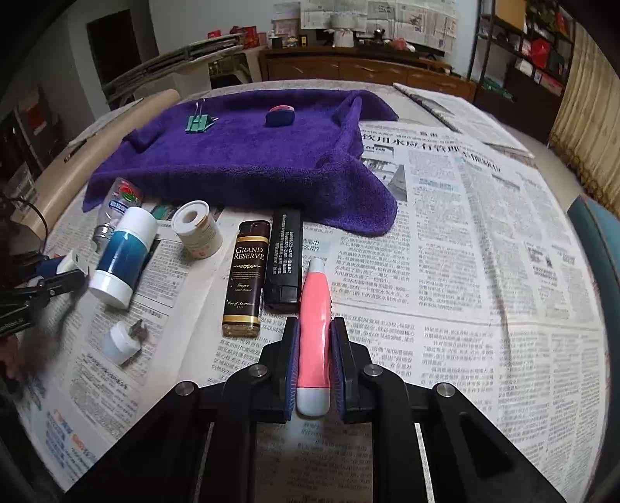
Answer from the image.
Imagine arms parked at each side of the frame. Which arm, left or right, would need to stretch more to reach the tape roll at pixel 198,230? Right.
Would the claim 'the tube at pixel 122,257 sits to the left of the eraser at pixel 280,115 from the camera's view' be a mistake? No.
Would the USB lamp at pixel 122,343 need a longer hook than the binder clip at pixel 200,123 to pull it in to the camera? No.
If the picture were rotated 90 degrees to the right, would the binder clip at pixel 200,123 sit below or above the pen-like stick at pixel 315,333? Above.
Starting a slow downward pan at the top of the picture, which would a viewer see before the other: the pen-like stick at pixel 315,333 or the tube at pixel 122,257? The tube.
Which direction should the binder clip at pixel 200,123 be nudged, right or left, to bring it sideways toward the pen-like stick at pixel 315,333 in the picture? Right.
